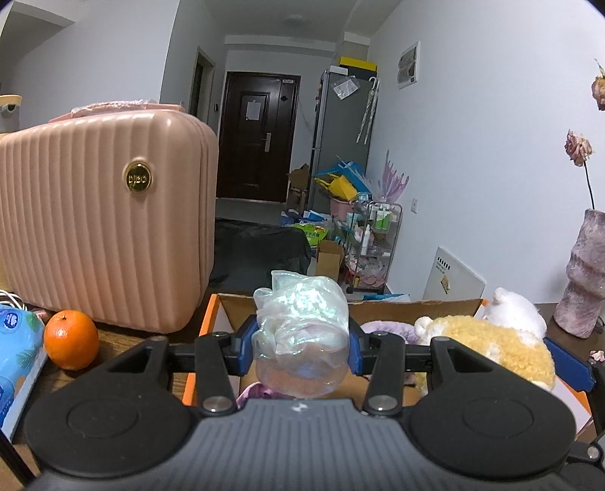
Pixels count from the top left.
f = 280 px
The distance between the camera and the orange-rimmed cardboard box at x=378, y=306 comes out to twenty-nine centimetres.
Between the surface at x=255, y=111 and the pink ribbed suitcase at x=102, y=223, the lens is nearest to the pink ribbed suitcase at x=102, y=223.
The distance from the camera to the orange at x=71, y=345 is nineteen centimetres.
The actual distance between the orange at x=71, y=345 and the orange-rimmed cardboard box at x=378, y=306 is close to thirty-one centimetres.
The surface at x=482, y=87 lies at roughly ninety-one centimetres from the camera.
From where the picture was taken, the surface at x=470, y=217 is about one hundred nine centimetres away.
The depth of the surface at x=394, y=226 is one hundred eighty-seven centimetres.
The estimated distance from the pink ribbed suitcase at x=102, y=223 to the surface at x=288, y=201 is four hundred eighteen centimetres.
